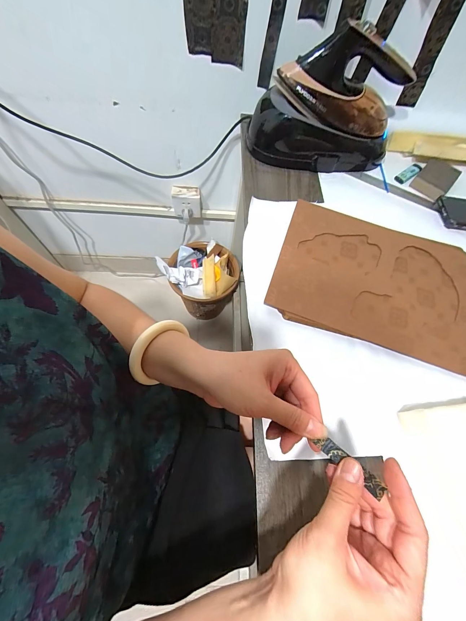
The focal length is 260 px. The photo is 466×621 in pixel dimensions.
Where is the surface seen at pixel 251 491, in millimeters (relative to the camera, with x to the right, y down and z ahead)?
(26, 252, 362)

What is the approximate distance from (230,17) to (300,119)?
202 mm

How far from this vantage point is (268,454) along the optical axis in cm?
32.4

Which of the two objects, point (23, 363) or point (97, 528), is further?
point (97, 528)

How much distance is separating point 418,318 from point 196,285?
715 mm

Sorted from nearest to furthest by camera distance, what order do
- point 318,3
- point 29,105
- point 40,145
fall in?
1. point 318,3
2. point 29,105
3. point 40,145

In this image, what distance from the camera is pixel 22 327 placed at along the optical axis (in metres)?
0.195

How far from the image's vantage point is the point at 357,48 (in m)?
0.438

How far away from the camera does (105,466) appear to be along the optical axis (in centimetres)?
23.1

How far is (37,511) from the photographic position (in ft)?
0.571

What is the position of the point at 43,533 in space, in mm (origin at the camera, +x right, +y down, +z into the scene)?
(-126, 149, 173)

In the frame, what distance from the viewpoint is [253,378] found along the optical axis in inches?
9.01

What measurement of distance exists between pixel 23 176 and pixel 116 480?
2.975 ft

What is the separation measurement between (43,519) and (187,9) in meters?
0.705

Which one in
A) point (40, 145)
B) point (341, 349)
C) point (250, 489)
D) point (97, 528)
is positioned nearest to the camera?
point (97, 528)

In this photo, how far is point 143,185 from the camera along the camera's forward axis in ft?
2.622

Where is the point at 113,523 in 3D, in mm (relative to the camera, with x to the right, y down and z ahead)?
(-109, 195, 238)

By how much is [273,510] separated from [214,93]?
0.796 meters

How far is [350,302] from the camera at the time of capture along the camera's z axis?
419mm

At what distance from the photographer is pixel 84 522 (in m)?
0.198

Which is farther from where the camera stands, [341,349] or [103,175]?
[103,175]

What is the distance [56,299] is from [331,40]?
57.6 cm
